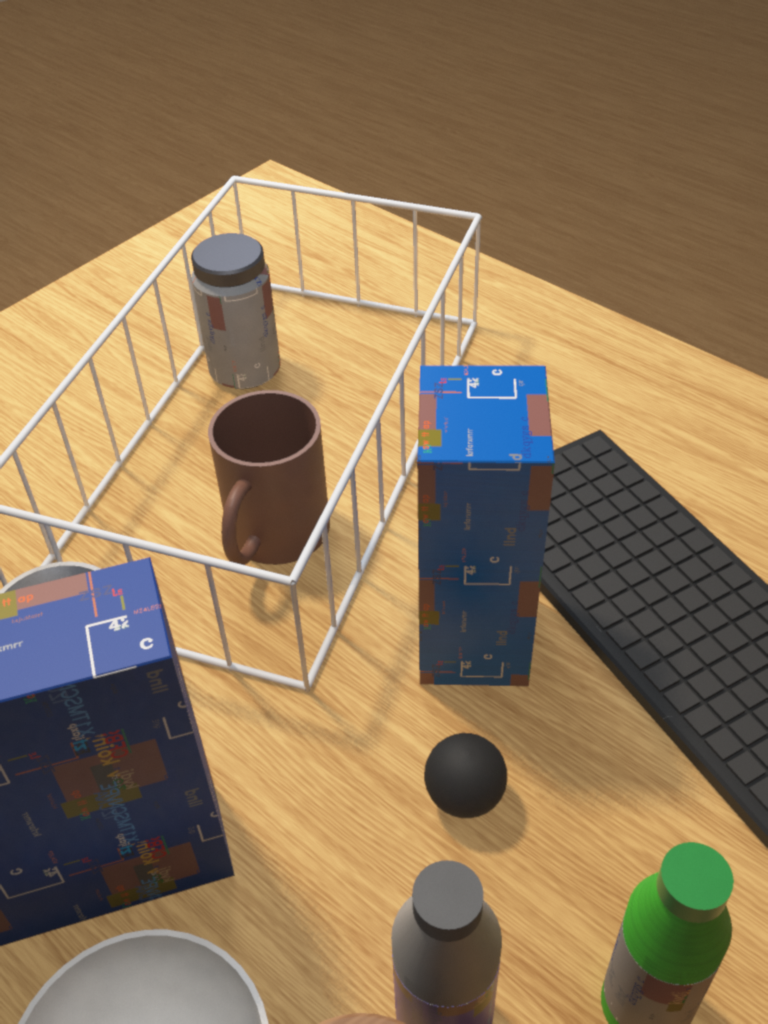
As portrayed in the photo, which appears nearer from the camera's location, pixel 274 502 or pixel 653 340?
pixel 274 502

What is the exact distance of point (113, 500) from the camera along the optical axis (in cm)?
83.4

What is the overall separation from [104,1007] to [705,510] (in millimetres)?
521

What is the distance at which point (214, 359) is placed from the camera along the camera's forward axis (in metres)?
0.898

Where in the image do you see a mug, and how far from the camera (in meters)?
[270,488], 0.729 meters

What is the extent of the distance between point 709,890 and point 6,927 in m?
0.369

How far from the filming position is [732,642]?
70.6 centimetres

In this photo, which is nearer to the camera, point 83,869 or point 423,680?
point 83,869

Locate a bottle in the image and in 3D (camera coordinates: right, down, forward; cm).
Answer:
(670,939), at (12.4, 18.5, 47.3)

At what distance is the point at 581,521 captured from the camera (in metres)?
0.782

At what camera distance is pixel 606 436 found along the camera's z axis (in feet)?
2.779

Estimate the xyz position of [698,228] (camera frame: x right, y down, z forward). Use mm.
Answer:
(740, -667, 2573)

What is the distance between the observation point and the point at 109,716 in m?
0.486

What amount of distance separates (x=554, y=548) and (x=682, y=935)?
33.5 centimetres

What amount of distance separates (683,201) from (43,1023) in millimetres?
2507

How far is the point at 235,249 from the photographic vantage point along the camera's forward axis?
853mm

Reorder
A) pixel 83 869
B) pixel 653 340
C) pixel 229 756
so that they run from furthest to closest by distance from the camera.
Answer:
pixel 653 340 > pixel 229 756 > pixel 83 869

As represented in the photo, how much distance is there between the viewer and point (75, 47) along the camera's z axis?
3358 millimetres

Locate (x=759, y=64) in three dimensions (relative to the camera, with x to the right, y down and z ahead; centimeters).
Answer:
(107.9, -128.6, 314.5)
